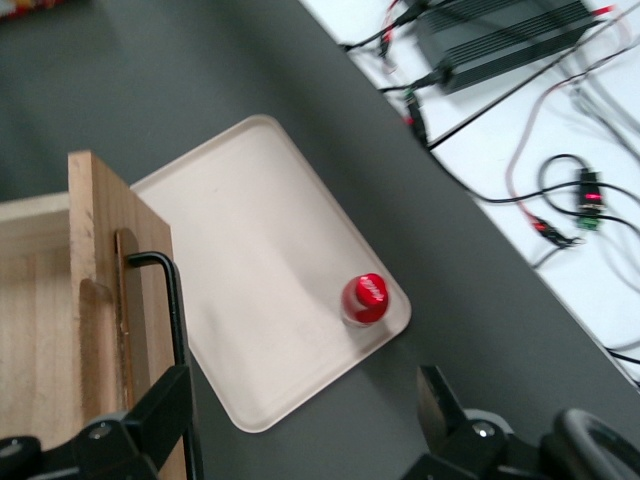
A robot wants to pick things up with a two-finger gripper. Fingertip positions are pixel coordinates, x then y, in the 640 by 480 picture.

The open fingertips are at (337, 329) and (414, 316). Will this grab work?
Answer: No

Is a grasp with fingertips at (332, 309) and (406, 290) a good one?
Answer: Yes

